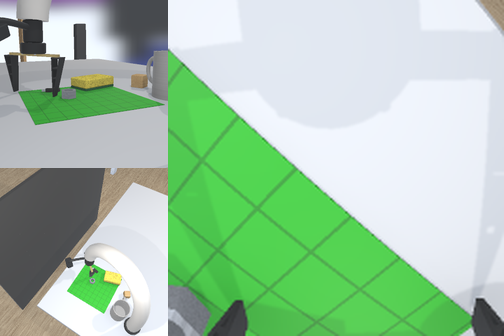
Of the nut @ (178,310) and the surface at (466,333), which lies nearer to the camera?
nut @ (178,310)

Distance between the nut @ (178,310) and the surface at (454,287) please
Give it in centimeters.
12.6

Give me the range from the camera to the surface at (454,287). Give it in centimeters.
15.9

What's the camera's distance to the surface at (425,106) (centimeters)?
13.0

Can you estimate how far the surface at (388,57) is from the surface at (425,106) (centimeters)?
2.3

